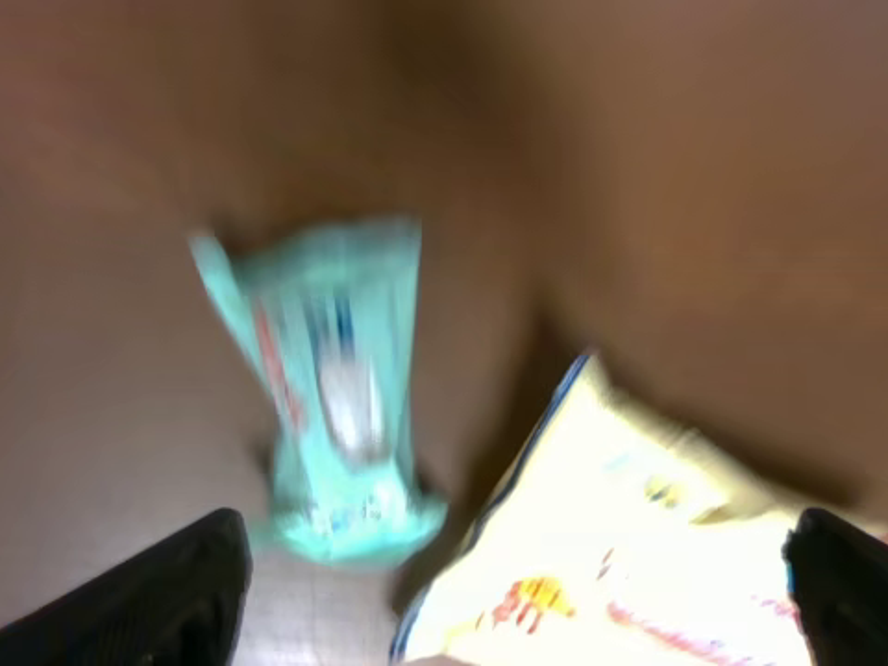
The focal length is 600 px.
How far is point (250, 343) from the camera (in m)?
0.218
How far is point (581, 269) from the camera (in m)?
0.277
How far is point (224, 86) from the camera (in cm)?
22.8
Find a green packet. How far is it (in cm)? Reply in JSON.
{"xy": [315, 298], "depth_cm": 20.5}
